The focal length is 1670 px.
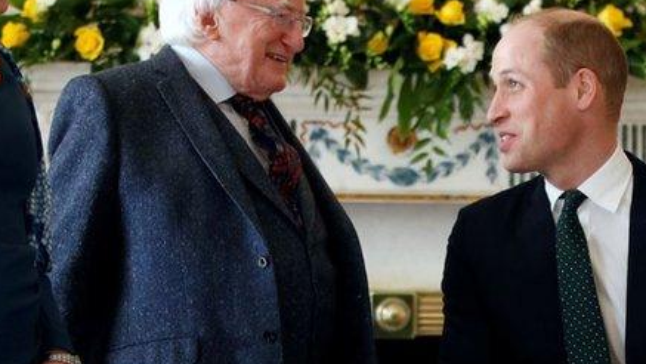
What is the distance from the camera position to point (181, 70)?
2.35 meters

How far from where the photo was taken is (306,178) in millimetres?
2437

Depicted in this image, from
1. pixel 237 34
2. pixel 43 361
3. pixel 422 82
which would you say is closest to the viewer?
pixel 43 361

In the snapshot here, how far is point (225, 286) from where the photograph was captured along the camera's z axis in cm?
220

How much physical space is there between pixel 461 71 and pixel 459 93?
9 centimetres

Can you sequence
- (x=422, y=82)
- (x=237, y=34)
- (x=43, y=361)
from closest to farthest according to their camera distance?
1. (x=43, y=361)
2. (x=237, y=34)
3. (x=422, y=82)

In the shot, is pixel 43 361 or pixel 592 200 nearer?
pixel 43 361

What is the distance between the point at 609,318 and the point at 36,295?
3.01ft

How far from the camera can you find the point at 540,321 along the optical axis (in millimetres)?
2462

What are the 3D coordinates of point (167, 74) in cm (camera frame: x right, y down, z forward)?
(-21, -15, 233)

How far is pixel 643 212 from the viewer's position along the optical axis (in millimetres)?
2515

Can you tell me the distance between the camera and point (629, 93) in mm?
4220

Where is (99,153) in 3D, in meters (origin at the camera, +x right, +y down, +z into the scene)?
(-0.30, -0.04, 2.24)

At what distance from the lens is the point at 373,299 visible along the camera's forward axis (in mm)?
4227

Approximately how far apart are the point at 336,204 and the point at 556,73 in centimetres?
45

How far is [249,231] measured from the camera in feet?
7.29

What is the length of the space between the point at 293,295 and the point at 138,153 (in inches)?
11.1

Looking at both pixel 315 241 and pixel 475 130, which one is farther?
pixel 475 130

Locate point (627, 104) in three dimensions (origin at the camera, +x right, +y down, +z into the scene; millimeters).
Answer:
(779, -199, 4224)

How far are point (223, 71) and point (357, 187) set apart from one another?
1868 millimetres

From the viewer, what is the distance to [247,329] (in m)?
2.18

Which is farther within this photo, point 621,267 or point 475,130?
point 475,130

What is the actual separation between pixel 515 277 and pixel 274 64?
1.60 ft
